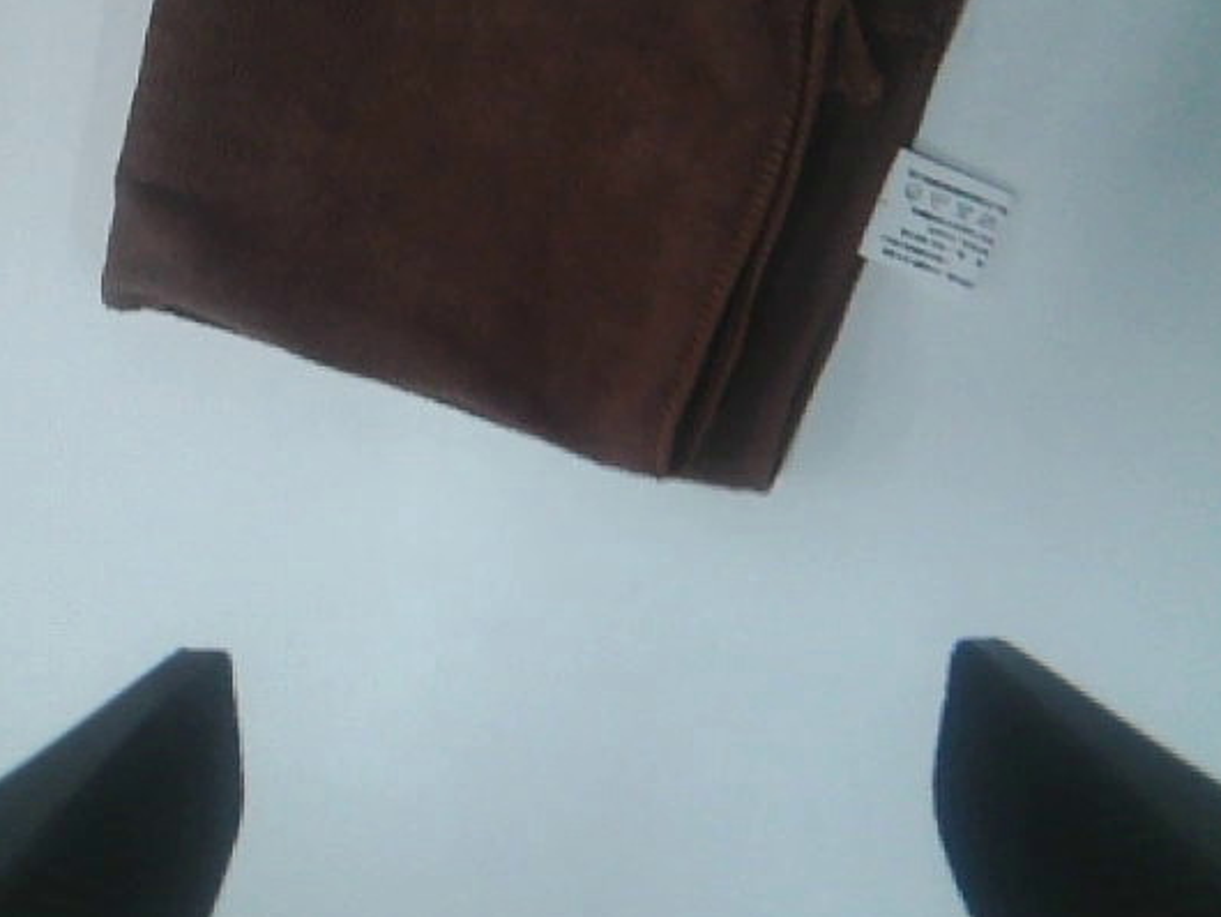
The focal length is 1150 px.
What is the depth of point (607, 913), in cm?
30.3
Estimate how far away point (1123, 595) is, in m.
0.268
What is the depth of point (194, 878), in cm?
10.7
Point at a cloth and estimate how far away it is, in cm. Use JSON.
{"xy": [533, 171], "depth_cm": 26.3}
